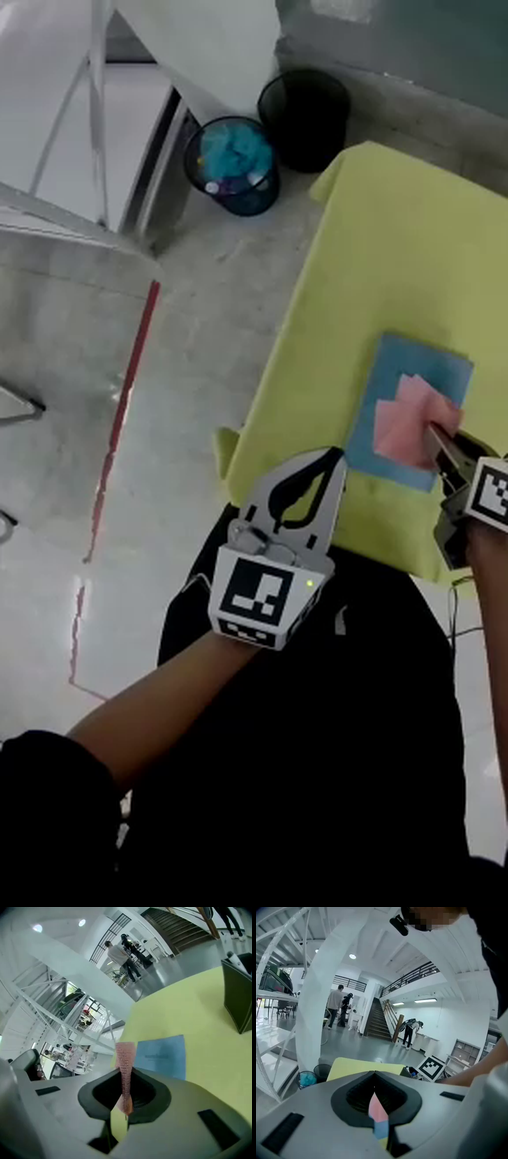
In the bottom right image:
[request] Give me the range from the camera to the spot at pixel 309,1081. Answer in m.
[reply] 0.474 meters or so.
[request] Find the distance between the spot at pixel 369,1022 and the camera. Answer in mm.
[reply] 2742 millimeters, roughly.
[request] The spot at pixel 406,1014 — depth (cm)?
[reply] Maybe 437.5 centimeters.
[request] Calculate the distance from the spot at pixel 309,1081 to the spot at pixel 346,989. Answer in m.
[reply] Somewhere around 5.752 meters.
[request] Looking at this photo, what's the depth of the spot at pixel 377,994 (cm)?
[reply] 559.3 centimeters from the camera.
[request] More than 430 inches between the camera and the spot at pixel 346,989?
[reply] No.
